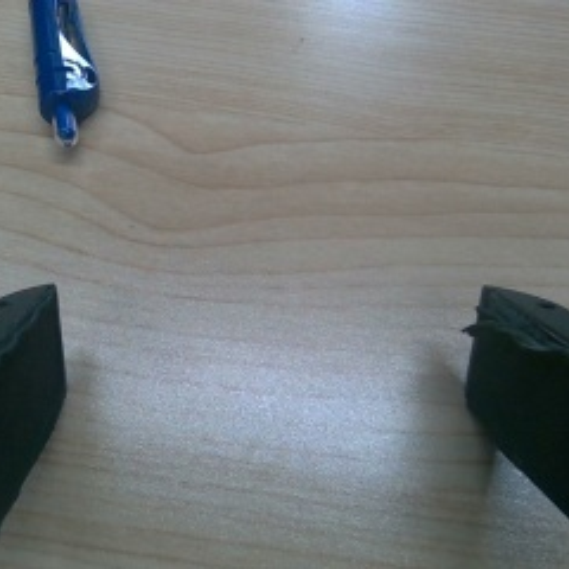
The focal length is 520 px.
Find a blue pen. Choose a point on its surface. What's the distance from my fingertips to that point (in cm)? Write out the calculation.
Where the fingertips would meet: at (262, 314), depth ≈ 11.2 cm
Blue pen: at (65, 65), depth ≈ 13.7 cm
Forward = object depth − fingertip depth = 13.7 − 11.2 = 2.5 cm
Right of the fingertips ≈ -5.1 cm
Down from the fingertips ≈ -6.5 cm
Distance = √(forward² + right² + down²) = √(2.5² + (-5.1)² + (-6.5)²) = 8.6 cm
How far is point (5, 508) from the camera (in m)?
0.070
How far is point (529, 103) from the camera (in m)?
0.141
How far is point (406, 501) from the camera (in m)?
0.095
